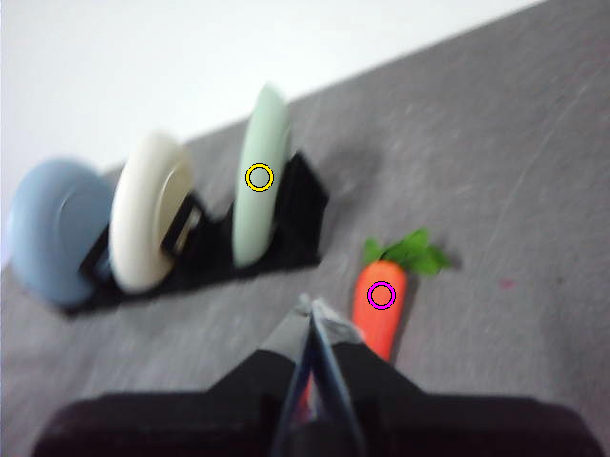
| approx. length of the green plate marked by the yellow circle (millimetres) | 175 |
